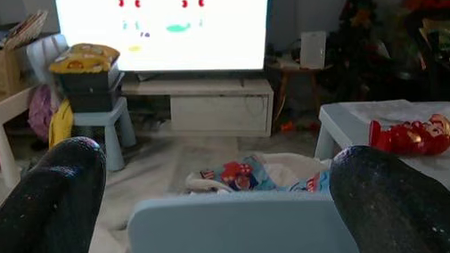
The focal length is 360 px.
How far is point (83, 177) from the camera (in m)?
0.082
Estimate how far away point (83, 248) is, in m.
0.083
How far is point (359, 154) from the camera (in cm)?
9.4
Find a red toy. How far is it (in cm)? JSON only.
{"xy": [429, 138], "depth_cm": 90.4}
